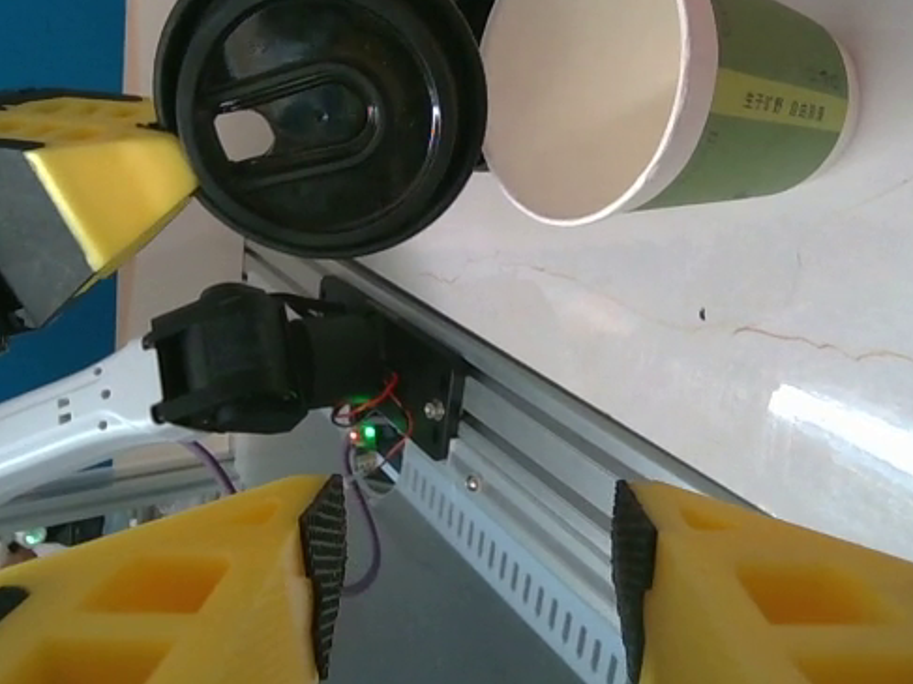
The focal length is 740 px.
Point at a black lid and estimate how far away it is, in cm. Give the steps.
Position in the image: (319, 32)
Opposite edges: (189, 162), (462, 20)
Apparent size = √((462 - 189)² + (162 - 20)²) = 308 px
True size ≈ 7.7 cm
Depth = focal length × true size / apparent size = 740 × 7.7 / 308 = 18.5 cm
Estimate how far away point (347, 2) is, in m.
0.178
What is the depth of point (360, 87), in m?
0.181
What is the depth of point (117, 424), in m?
0.432
